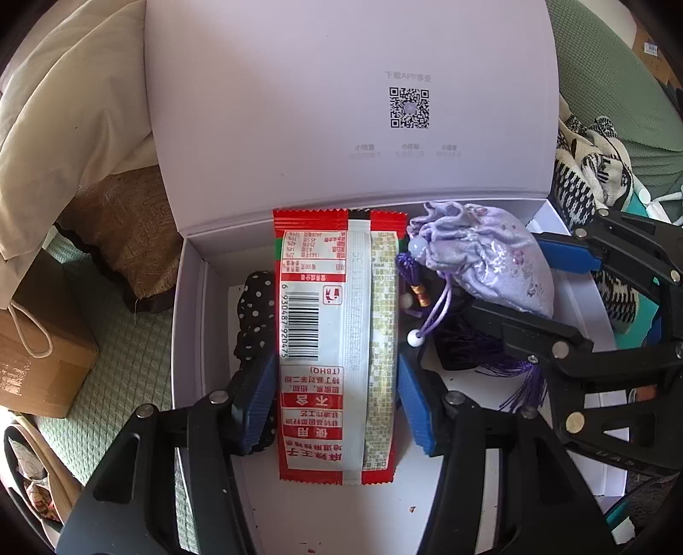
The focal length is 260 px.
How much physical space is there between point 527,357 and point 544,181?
0.394 feet

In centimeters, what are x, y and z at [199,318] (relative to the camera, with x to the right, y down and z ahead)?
(-6.5, 2.1, 11.0)

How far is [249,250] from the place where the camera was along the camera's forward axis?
0.425ft

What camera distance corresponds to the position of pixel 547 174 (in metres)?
0.121

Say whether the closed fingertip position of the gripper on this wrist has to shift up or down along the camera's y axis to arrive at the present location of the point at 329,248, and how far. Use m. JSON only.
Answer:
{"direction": "up", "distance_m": 0.046}

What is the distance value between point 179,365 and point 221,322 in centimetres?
4.5

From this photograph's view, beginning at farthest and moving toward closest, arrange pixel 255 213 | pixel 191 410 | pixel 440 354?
1. pixel 440 354
2. pixel 255 213
3. pixel 191 410

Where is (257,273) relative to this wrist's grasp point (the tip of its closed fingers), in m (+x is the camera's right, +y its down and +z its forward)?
(-0.045, -0.036, 0.014)

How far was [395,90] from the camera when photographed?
90 millimetres

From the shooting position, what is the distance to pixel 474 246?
8.8 cm

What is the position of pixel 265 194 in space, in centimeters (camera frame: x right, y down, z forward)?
(-3.2, -3.5, 10.9)

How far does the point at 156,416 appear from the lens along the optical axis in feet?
0.206

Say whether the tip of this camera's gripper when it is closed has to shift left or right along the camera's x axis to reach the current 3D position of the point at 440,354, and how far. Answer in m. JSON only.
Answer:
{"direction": "right", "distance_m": 0.057}

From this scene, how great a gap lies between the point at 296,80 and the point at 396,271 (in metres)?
0.093

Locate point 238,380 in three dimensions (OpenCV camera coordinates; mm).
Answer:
(-38, 41, 90)

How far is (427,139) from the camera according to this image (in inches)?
4.10

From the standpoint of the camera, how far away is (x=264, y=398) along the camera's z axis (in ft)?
0.287

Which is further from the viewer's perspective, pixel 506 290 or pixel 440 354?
pixel 440 354

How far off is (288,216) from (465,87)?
0.106 meters

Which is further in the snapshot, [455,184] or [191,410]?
[455,184]

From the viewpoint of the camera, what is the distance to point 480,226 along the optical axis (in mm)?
90

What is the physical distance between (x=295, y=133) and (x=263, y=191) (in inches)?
1.14

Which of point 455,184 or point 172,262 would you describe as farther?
point 172,262

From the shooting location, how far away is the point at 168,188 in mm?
97

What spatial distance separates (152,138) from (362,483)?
0.191 m

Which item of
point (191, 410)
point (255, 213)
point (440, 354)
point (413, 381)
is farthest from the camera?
point (440, 354)

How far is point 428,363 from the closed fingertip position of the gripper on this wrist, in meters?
0.054
